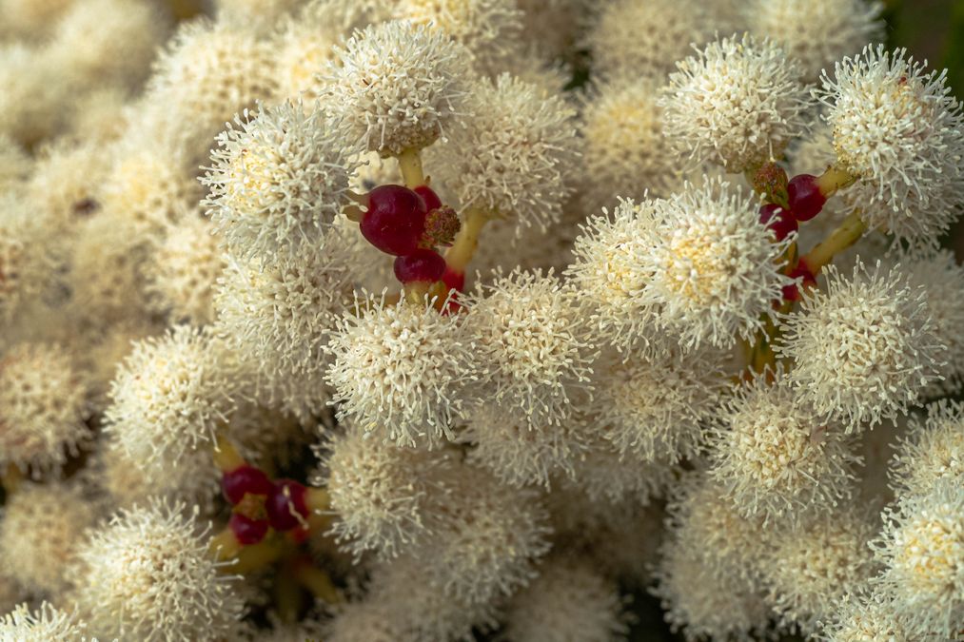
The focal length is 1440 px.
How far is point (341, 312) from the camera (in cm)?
11.6
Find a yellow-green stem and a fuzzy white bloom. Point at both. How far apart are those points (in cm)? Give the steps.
Yellow-green stem: at (466, 240), depth ≈ 12.1 cm
Fuzzy white bloom: at (868, 341), depth ≈ 10.9 cm
Gap in the image plane ≈ 3.1 cm
Depth gap = 12.1 - 10.9 = 1.2 cm
Distance = sqrt(gap in the image plane^2 + depth gap^2) = sqrt(3.1^2 + 1.2^2) = 3.3 cm
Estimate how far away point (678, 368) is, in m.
0.117
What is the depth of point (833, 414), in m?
0.114
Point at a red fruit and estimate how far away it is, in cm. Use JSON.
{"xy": [394, 219], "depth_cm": 11.1}
